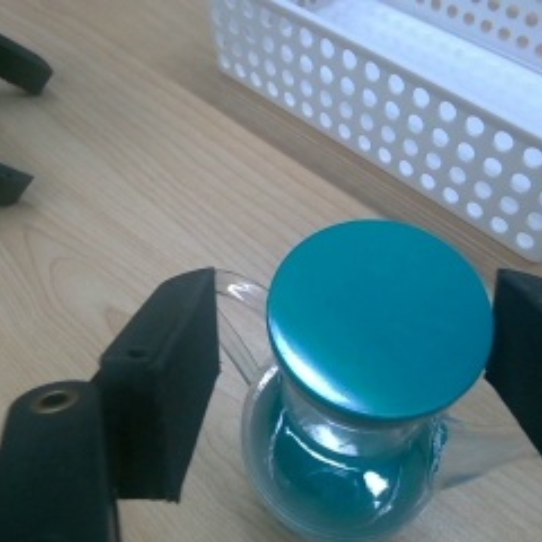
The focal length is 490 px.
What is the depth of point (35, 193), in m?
0.27
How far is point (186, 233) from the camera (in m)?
0.25
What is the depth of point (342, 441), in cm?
9.0
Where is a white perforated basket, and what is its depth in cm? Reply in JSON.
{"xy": [520, 102], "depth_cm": 31.5}
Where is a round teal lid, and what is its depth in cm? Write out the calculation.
Pixel: (380, 308)
Endpoints: (269, 319), (491, 319)
Apparent size = 491 - 269 = 222 px
Real size ≈ 3.9 cm
Distance from the camera = focal length · real size / apparent size = 490 · 3.9 / 222 = 8.6 cm
